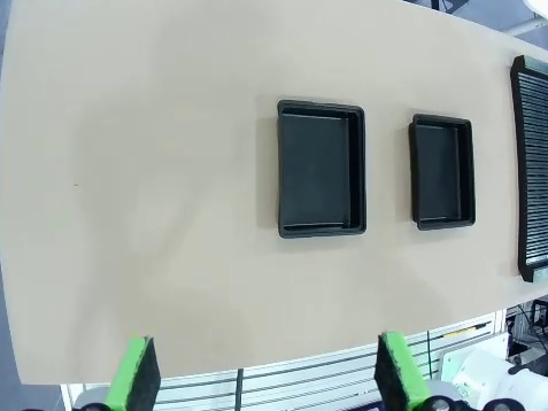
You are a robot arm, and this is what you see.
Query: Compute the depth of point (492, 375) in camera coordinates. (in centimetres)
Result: Around 81.3cm
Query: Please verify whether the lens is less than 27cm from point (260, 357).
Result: No
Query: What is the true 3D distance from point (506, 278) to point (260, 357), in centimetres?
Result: Around 54.4cm
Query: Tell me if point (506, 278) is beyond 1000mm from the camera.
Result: No
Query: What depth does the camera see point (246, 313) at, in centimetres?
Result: Around 57.8cm
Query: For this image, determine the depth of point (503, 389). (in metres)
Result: Around 0.765m
